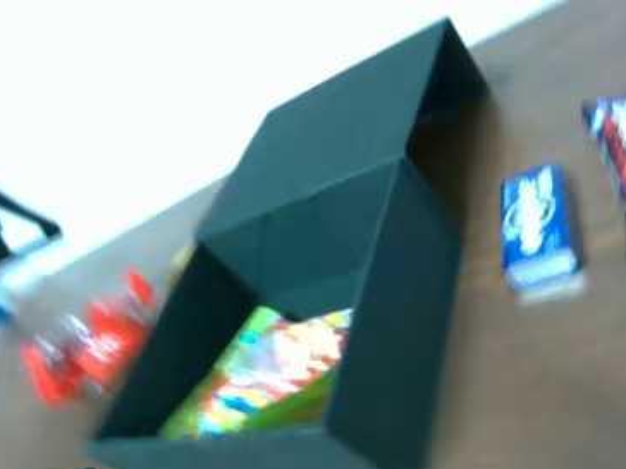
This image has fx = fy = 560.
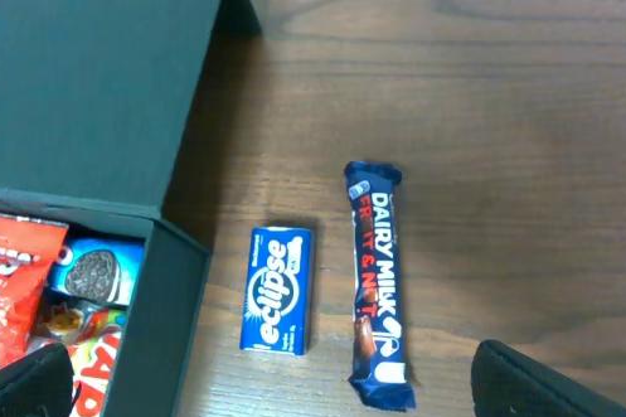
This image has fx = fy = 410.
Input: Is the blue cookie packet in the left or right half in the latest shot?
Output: Left
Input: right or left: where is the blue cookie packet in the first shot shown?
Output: Right
